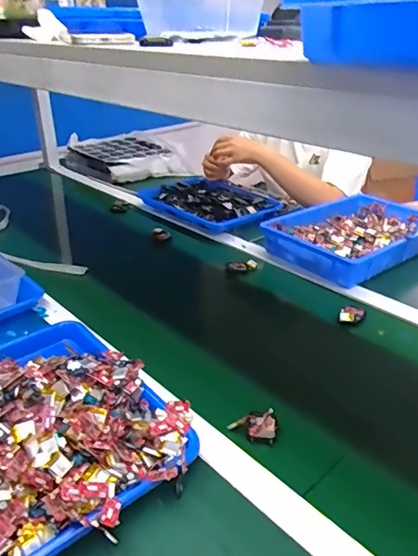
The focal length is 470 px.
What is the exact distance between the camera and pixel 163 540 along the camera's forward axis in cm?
48.0

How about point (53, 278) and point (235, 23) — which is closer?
point (235, 23)

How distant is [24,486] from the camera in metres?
0.458

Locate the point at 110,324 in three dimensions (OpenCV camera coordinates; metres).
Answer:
(-0.224, 0.107, 1.071)

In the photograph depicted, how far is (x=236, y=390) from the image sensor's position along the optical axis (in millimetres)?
1210

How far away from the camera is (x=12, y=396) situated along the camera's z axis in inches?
20.45

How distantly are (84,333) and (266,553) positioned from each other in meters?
0.400

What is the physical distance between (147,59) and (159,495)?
1.513 feet

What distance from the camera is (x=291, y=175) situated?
1.138 meters

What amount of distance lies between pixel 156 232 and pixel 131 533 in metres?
0.685

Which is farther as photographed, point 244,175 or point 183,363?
point 244,175

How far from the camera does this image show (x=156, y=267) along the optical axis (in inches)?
43.57

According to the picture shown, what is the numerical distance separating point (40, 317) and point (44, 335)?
0.109m

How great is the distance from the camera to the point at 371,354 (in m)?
0.770

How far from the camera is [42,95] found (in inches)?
51.94

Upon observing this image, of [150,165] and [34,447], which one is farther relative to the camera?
[150,165]

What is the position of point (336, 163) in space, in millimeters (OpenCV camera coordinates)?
(317, -287, 1167)

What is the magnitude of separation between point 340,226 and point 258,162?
10.56 inches

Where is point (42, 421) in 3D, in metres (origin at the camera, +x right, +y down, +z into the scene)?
(-0.175, 0.150, 0.496)

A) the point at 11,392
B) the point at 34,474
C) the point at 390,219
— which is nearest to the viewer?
the point at 34,474

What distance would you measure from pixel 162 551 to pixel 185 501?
0.165 ft

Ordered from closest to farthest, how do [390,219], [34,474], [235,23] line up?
[34,474] < [235,23] < [390,219]

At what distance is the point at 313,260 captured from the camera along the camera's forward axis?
89.0cm
